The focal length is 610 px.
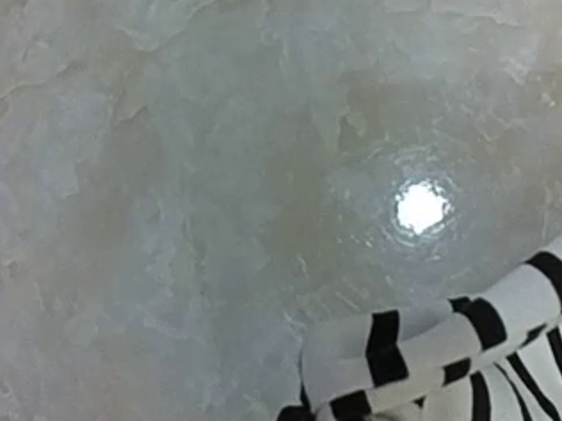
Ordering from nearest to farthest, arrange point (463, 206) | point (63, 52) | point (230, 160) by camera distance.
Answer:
point (463, 206)
point (230, 160)
point (63, 52)

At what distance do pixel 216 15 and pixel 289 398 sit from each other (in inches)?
6.37

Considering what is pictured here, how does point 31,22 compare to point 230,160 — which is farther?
point 31,22

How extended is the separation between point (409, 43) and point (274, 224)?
9.1 centimetres

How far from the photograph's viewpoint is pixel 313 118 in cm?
23.8

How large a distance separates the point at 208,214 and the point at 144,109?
54mm

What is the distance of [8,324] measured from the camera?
0.252 meters

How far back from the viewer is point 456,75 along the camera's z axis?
22.9 centimetres

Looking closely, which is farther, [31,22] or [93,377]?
[31,22]

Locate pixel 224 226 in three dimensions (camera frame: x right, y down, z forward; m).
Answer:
(-0.022, 0.006, 0.239)

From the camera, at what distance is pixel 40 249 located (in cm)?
25.3

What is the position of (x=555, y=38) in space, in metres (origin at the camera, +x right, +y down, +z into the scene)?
(0.113, -0.068, 0.223)

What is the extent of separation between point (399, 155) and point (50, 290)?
15.7cm

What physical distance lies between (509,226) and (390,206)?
0.046m

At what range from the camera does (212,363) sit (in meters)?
0.232

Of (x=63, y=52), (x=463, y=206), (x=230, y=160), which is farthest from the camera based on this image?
(x=63, y=52)

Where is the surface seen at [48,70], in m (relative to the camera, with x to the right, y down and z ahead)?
(-0.110, -0.063, 0.265)

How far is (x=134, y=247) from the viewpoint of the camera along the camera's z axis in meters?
0.245

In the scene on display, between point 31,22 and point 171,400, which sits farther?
point 31,22

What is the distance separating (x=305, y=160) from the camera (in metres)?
0.236

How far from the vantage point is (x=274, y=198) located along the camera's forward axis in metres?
0.236

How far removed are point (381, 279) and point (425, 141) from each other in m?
0.056

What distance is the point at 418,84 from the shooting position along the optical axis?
0.231 m
